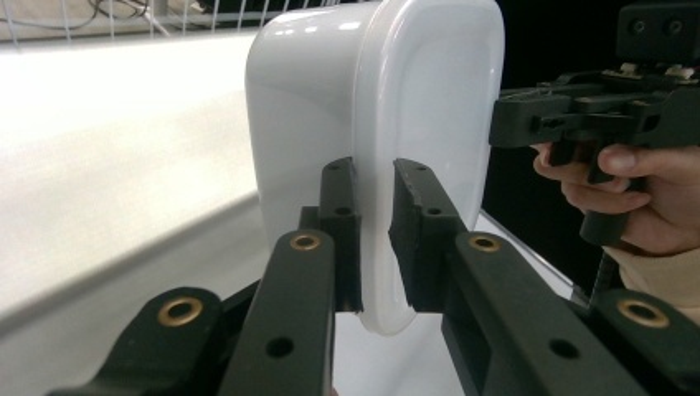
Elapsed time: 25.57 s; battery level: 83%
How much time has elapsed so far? The elapsed time is 25.57 s.
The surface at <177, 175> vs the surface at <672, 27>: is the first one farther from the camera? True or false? true
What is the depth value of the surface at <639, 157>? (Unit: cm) About 18.3 centimeters from the camera.
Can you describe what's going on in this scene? A black gripper is holding a glossy white container with rounded corners by its rim. On the right, a person's hand grips the handle of another black device against a dark background. A pale surface and some white wire bars are visible on the left.
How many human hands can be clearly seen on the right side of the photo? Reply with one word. One
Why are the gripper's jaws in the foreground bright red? They aren't red; they're black.
